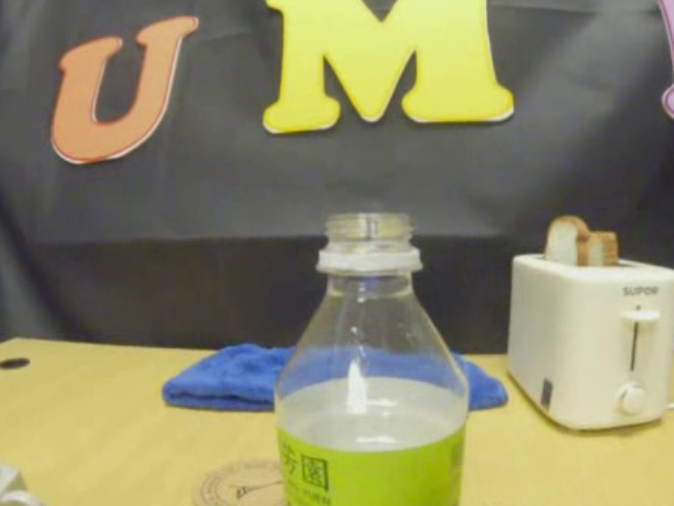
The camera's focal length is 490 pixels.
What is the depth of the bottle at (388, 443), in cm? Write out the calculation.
Actual span ~ 5.7 cm
Edges: (279, 443), (462, 443)
Span in the image = 462 - 279 = 183 px
Distance = focal length * actual span / span in the image = 490 * 5.7 / 183 = 15.3 cm
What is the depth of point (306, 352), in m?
0.151
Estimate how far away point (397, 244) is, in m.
0.152
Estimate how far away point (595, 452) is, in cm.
37.8
